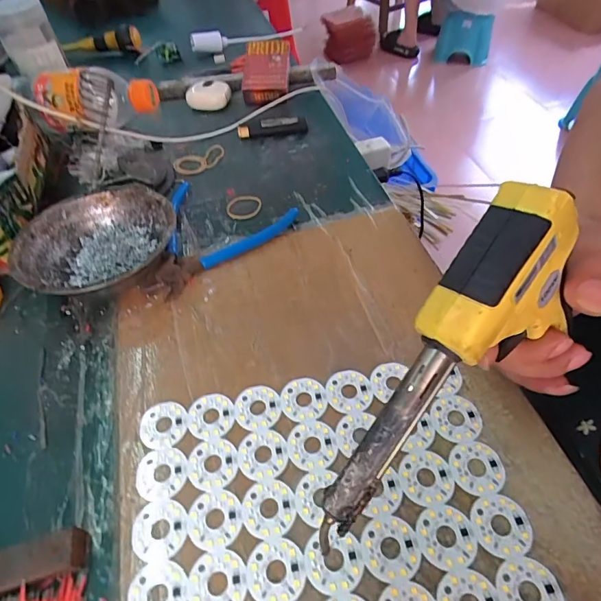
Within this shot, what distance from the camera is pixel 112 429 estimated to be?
0.276 meters

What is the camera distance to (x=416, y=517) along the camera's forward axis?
23.1cm

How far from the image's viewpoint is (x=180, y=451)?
26.1 cm

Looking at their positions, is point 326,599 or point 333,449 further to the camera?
point 333,449

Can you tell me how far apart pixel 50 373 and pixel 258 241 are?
0.627 feet

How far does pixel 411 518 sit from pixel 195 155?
1.345 feet

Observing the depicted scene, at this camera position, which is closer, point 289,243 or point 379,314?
point 379,314

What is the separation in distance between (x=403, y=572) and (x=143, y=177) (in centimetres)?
39.3

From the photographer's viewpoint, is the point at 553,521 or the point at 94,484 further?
the point at 94,484

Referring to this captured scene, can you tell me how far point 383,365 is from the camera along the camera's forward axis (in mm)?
289

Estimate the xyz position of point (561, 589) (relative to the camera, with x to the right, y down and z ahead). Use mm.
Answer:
(129, 143, 208)

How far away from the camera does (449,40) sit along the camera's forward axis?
2429mm

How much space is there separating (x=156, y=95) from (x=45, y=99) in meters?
0.115

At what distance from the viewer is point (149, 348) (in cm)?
30.9

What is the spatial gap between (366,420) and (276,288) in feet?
0.432

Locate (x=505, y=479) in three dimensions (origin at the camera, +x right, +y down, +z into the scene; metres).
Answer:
(0.118, 0.103, 0.241)

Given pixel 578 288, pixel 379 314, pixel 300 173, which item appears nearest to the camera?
pixel 578 288

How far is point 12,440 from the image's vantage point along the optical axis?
277 mm

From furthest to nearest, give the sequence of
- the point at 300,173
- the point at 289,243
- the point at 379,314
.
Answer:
the point at 300,173, the point at 289,243, the point at 379,314

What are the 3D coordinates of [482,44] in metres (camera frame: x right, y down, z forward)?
(1.042, -1.461, 2.397)

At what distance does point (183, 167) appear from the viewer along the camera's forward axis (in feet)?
1.496

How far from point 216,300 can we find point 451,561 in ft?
0.761

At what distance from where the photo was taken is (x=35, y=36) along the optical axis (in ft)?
1.680
